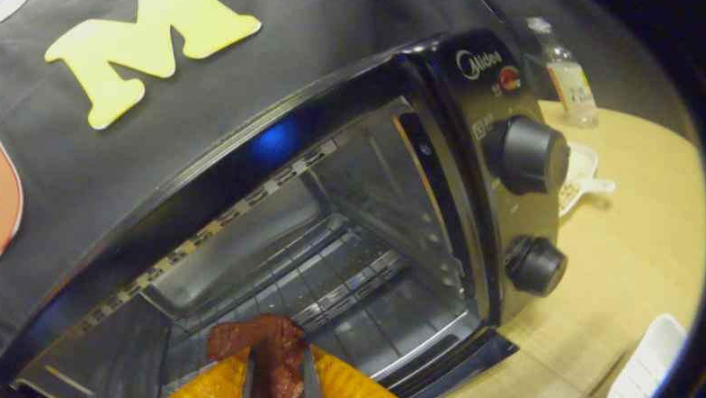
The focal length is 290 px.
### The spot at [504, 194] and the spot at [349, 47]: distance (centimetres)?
They're about 49.8 cm apart.

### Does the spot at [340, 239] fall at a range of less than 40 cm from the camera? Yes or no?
yes

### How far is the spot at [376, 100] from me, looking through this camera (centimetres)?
Around 8.6 cm.

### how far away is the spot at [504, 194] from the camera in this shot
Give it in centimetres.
Close to 10.7 cm.

